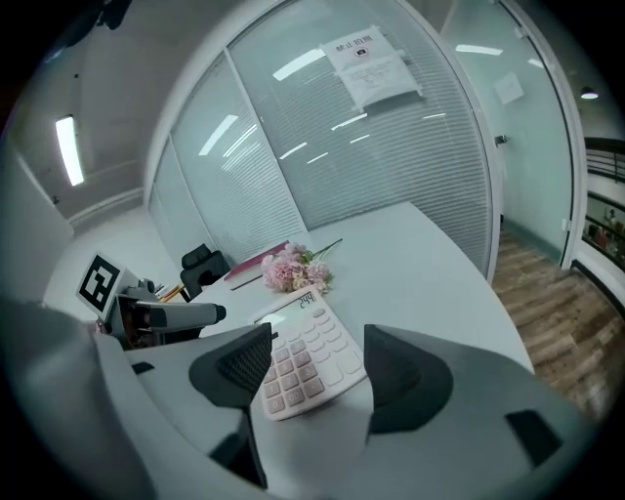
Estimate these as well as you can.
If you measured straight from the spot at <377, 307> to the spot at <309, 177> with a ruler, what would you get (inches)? 31.8 inches
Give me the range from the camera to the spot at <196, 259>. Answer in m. 1.300 metres
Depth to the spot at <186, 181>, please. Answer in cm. 119.7 centimetres
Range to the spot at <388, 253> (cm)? 31.7 centimetres
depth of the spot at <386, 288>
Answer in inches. 8.9 inches
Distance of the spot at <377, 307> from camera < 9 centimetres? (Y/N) N
